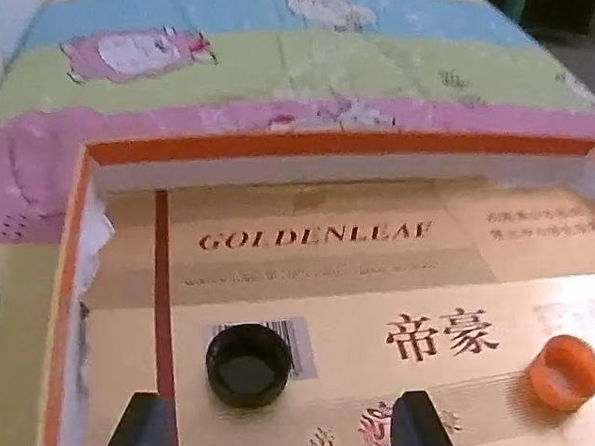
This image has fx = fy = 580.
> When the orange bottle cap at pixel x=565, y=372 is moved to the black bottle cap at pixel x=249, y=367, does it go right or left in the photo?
Left
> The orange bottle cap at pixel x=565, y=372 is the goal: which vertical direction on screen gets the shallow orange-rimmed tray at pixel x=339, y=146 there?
Down
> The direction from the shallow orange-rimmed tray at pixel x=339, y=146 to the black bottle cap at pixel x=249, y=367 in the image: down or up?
Down
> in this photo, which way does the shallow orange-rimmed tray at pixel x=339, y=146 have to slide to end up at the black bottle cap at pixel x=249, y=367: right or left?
Left
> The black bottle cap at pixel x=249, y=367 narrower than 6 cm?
Yes
